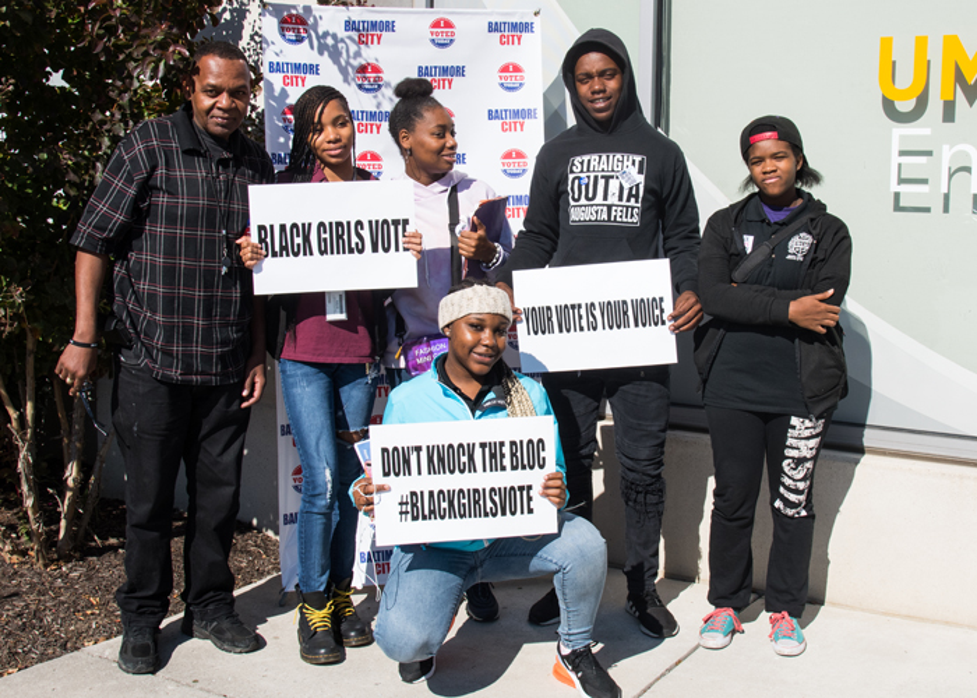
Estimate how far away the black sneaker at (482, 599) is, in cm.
404.3
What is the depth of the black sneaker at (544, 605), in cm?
400.4
